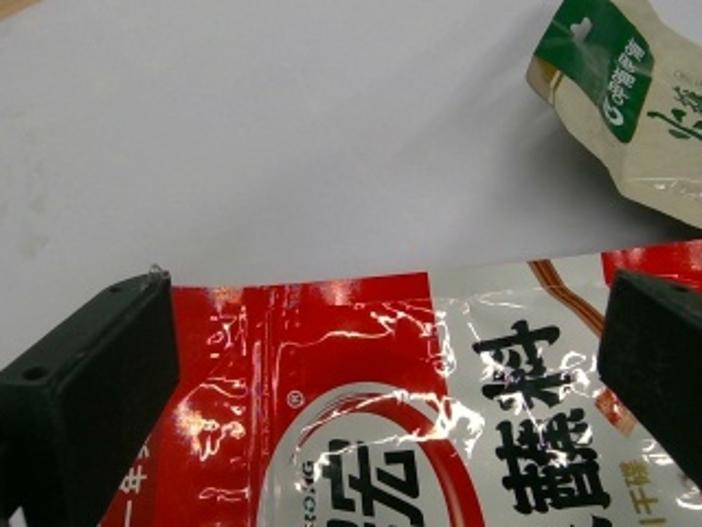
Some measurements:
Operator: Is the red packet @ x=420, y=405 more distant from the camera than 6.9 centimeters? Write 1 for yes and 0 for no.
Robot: 1
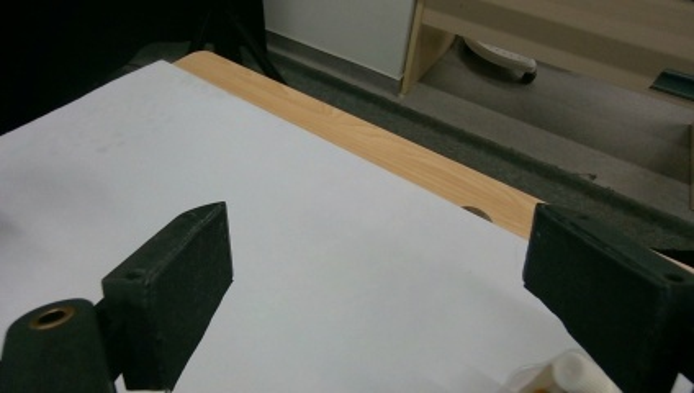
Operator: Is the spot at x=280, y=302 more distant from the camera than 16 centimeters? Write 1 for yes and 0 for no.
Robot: 1
